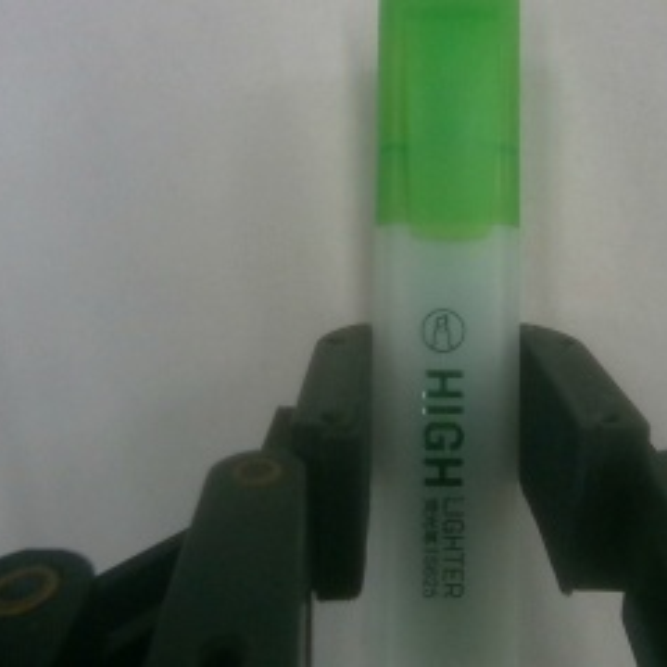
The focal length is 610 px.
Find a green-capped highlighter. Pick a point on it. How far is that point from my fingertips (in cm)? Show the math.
Where the fingertips would meet: at (438, 368), depth ≈ 11.2 cm
Green-capped highlighter: at (443, 579), depth ≈ 8.3 cm
Forward = object depth − fingertip depth = 8.3 − 11.2 = -2.9 cm
Right of the fingertips ≈ -0.2 cm
Down from the fingertips ≈ 2.7 cm
Straight-line distance = √(forward² + right² + down²) = √((-2.9)² + (-0.2)² + 2.7²) = 4.0 cm
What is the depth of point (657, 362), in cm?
12.1
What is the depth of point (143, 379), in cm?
12.2
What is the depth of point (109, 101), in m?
0.125
